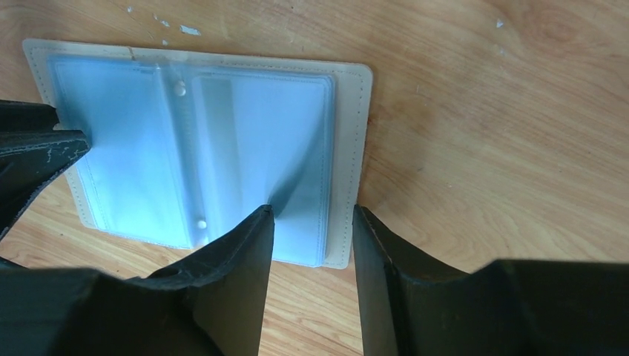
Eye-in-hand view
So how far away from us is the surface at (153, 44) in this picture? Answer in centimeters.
approx. 13.4 cm
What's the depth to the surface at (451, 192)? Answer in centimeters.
approx. 13.8 cm
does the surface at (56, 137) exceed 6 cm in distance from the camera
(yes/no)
yes
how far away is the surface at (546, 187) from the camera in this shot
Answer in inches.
approx. 5.1 in
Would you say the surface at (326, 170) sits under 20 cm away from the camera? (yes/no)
yes
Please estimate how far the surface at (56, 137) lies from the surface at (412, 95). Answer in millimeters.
approx. 152 mm
